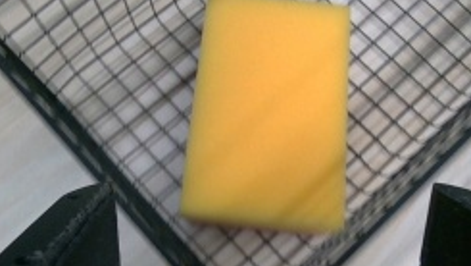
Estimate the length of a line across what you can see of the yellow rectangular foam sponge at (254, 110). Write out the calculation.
Physical size ~ 6.7 cm
Opposite edges: (192, 104), (345, 120)
Apparent size = sqrt((345 - 192)**2 + (120 - 104)**2) = 154 px
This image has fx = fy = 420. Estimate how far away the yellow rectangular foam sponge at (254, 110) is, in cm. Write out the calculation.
Depth = focal length * physical size / apparent size = 420 * 6.7 / 154 = 18.3 cm
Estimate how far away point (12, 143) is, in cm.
21.3
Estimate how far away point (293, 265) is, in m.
0.201
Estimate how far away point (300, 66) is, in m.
0.186
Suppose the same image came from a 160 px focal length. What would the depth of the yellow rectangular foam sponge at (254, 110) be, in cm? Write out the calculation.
Depth = focal length * physical size / apparent size = 160 * 6.7 / 154 = 7.0 cm
